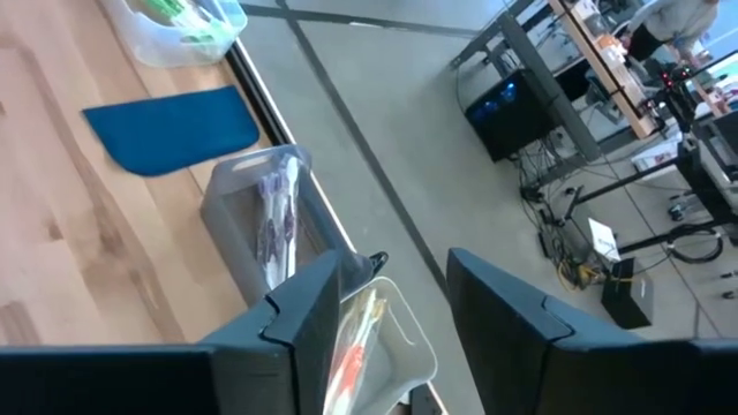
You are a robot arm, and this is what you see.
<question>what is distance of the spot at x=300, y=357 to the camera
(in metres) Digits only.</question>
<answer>0.061</answer>
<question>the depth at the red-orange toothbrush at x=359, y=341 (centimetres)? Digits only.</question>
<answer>43.6</answer>
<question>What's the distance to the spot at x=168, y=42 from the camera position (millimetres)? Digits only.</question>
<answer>462</answer>
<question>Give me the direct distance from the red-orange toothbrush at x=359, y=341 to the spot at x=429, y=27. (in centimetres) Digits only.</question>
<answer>308.0</answer>
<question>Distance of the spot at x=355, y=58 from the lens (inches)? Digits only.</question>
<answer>88.6</answer>
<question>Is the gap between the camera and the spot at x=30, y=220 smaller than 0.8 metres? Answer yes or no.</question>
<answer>Yes.</answer>
